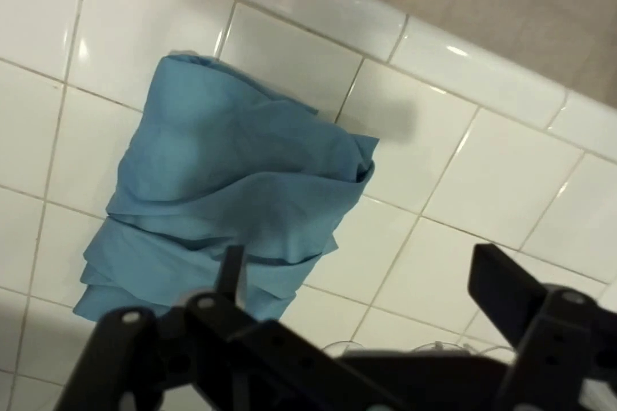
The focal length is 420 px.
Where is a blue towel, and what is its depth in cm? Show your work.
Position in the image: (234, 166)
Endpoints: (117, 175), (321, 256)
Span in the image = sqrt((321 - 117)^2 + (256 - 175)^2) = 219 px
True span: about 18.2 cm
Distance = focal length * true span / span in the image = 420 * 18.2 / 219 = 34.9 cm
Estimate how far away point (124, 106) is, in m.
0.362
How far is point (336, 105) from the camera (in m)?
0.365
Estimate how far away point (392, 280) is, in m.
0.437
